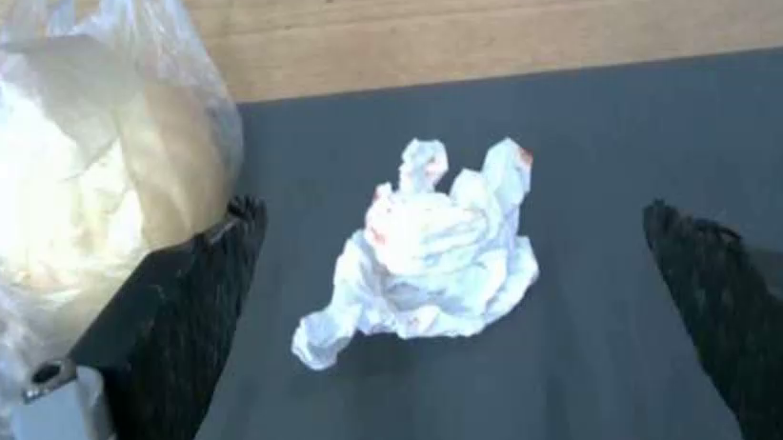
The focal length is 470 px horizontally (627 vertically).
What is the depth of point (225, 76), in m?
0.218
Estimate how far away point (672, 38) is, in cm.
22.4
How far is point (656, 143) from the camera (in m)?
0.196
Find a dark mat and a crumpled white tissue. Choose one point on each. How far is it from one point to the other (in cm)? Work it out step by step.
Dark mat: at (581, 407), depth ≈ 15.1 cm
Crumpled white tissue: at (432, 254), depth ≈ 15.4 cm
Gap in the image plane ≈ 6.1 cm
Depth gap = 15.4 - 15.1 = 0.3 cm
Distance = √(gap in the image plane² + depth gap²) = √(6.1² + 0.3²) = 6.1 cm
